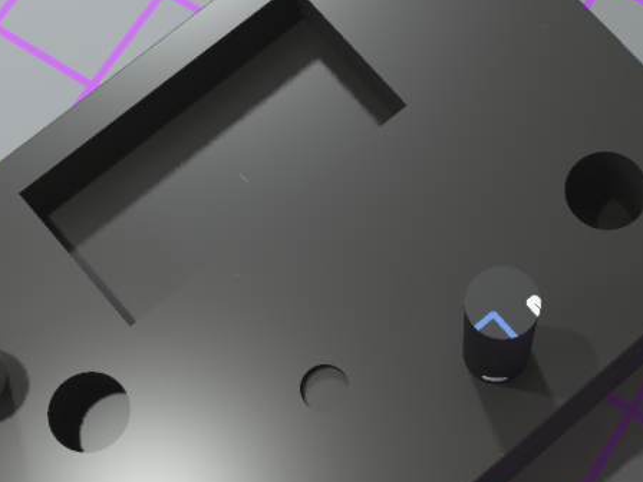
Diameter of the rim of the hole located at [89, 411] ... 0.02 m
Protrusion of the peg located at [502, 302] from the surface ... 0.05 m
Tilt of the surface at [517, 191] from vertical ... 90°
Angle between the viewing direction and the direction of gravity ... 19°
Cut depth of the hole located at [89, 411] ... 0.02 m
